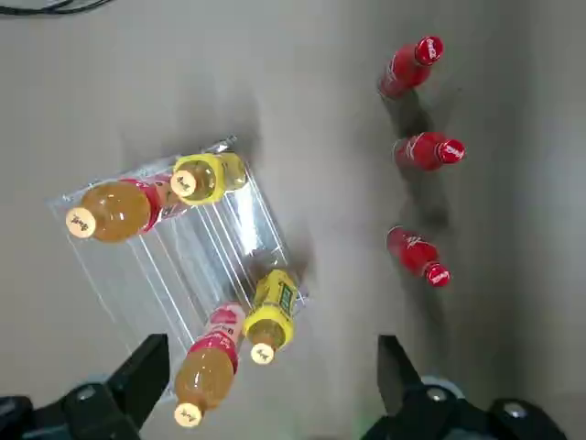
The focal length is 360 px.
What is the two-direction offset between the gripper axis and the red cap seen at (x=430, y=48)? 151 mm to the right and 212 mm up.
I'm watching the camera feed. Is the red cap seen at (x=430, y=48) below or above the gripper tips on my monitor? Above.
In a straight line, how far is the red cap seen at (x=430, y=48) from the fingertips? About 366 mm.
